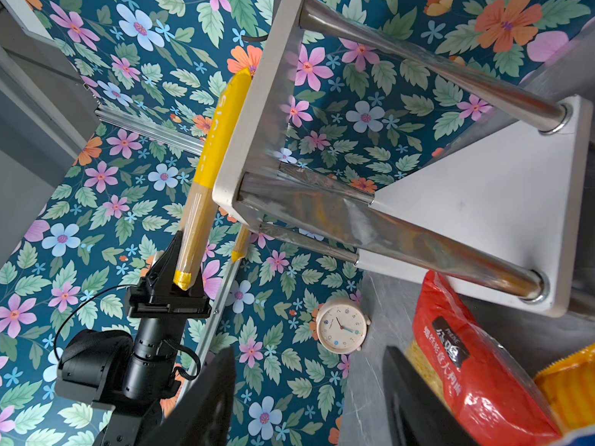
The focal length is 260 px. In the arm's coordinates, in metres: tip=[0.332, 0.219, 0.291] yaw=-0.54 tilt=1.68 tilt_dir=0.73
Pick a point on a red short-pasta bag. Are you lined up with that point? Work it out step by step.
Red short-pasta bag: pixel (497, 403)
Where the gripper would land if it went straight down: right of the picture
Error right in the picture: about -0.062 m
Error up in the picture: about 0.118 m
Picture right, in the arm's axes = (cos(yaw), sin(yaw)) = (cos(-0.54), sin(-0.54)) = (0.858, -0.514)
Picture up, in the arm's axes = (-sin(yaw), cos(yaw)) = (0.514, 0.858)
Move = error right * picture right + error up * picture up = -0.062 * (0.858, -0.514) + 0.118 * (0.514, 0.858) = (0.007, 0.133) m
Target = tip + move = (0.332, 0.219) + (0.007, 0.133) = (0.339, 0.352) m
Distance to move = sqrt(0.007^2 + 0.133^2) = 0.133 m
Lined up (within 0.02 m)? 0.133 >= 0.02, so no
